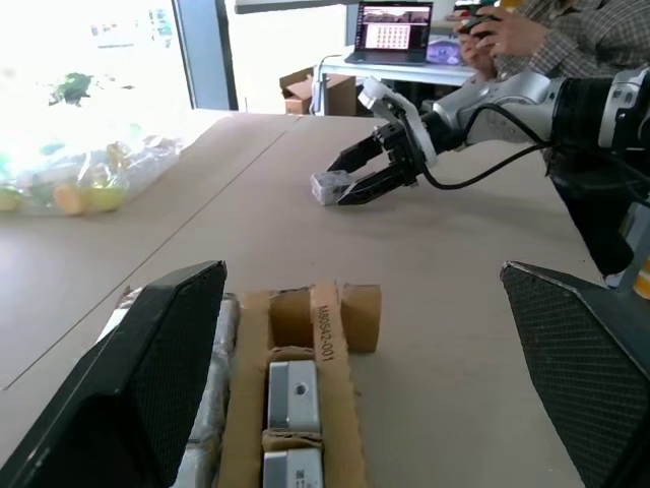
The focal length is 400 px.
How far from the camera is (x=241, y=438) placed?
0.570 ft

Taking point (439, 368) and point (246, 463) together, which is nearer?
point (246, 463)

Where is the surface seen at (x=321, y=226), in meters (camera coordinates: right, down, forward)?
(-0.004, -0.020, 0.396)

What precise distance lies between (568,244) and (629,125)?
11.0cm

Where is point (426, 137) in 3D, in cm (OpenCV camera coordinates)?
(9.5, -10.3, 37.8)

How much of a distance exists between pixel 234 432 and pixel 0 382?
17.0cm

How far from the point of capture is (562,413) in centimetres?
7.6

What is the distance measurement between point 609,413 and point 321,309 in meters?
0.18

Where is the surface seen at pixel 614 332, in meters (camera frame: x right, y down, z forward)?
(0.045, 0.014, 0.062)

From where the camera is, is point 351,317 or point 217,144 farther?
point 217,144

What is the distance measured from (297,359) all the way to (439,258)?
0.624ft

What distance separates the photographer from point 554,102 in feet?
1.12

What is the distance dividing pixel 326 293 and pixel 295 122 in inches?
20.72

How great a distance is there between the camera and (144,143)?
18.75 inches

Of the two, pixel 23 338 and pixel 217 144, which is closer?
pixel 23 338

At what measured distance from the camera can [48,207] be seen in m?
0.41

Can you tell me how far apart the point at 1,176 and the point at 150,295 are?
44.0 centimetres

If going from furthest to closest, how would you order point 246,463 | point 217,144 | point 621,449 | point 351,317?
point 217,144 → point 351,317 → point 246,463 → point 621,449

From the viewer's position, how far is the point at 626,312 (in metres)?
0.07

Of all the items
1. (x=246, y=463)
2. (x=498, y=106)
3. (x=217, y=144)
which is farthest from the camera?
(x=217, y=144)

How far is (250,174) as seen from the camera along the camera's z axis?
1.664 ft

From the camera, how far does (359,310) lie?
24.1cm

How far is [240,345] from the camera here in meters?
0.22
